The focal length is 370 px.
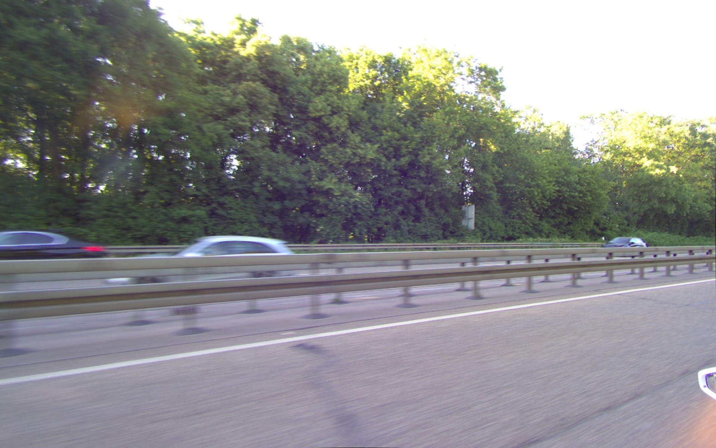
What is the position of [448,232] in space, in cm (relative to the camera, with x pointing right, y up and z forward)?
(717, -41, 2981)

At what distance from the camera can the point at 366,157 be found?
83.8ft

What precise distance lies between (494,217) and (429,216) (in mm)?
8161

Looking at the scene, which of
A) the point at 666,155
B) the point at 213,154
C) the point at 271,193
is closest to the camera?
the point at 213,154

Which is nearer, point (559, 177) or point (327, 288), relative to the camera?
point (327, 288)

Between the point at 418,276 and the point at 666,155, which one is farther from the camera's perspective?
the point at 666,155

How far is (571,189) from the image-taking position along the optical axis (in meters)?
35.5

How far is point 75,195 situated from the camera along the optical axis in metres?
20.2

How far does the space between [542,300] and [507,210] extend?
3046 cm

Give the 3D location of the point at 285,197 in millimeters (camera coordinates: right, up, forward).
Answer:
(-4789, 1797, 23394)

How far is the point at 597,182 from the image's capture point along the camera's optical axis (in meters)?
39.0

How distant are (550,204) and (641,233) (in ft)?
36.2

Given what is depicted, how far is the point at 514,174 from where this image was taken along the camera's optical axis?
37426 mm

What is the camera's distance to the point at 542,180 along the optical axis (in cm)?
3437

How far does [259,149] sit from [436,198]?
16.1 metres

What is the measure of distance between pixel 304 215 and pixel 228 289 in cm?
1855

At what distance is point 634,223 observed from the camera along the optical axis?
4768cm

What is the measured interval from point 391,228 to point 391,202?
1807 millimetres

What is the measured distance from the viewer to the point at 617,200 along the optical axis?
45330 millimetres

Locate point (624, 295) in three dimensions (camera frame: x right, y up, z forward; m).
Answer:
(5.88, -1.47, 8.20)

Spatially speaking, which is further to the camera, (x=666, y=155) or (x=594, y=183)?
(x=666, y=155)

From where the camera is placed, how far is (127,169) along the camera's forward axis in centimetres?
1901

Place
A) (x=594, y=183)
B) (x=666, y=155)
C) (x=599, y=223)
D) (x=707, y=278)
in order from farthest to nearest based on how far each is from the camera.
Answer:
(x=666, y=155), (x=599, y=223), (x=594, y=183), (x=707, y=278)
